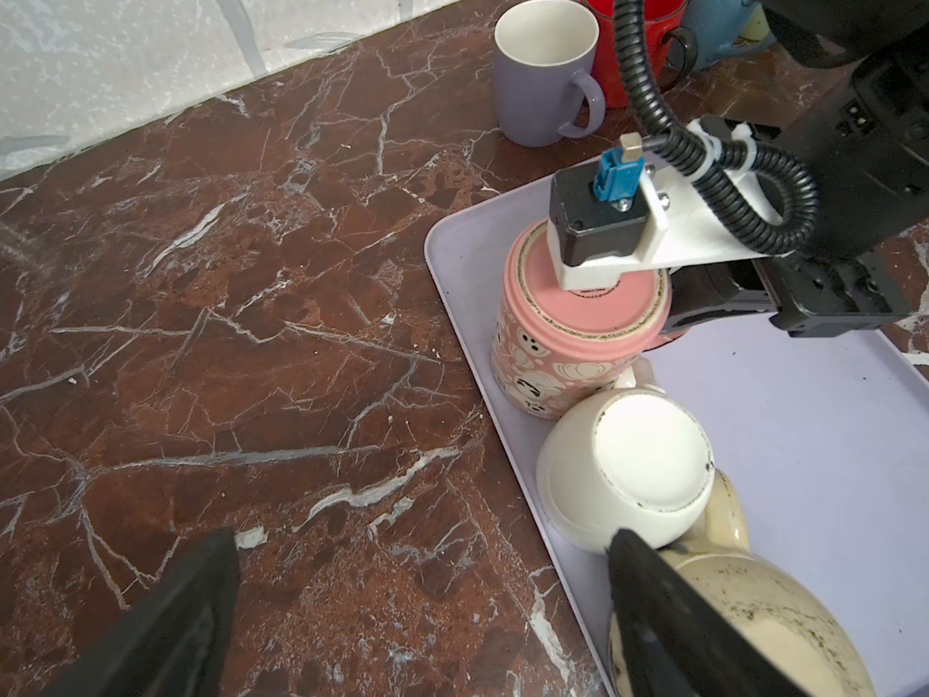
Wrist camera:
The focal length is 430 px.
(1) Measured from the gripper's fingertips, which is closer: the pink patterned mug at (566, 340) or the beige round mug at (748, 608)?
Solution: The pink patterned mug.
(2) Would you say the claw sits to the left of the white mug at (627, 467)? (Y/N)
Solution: Y.
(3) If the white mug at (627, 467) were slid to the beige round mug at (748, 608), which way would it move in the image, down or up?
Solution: Down.
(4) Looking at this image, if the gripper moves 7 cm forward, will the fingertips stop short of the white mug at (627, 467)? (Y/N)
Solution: Y.
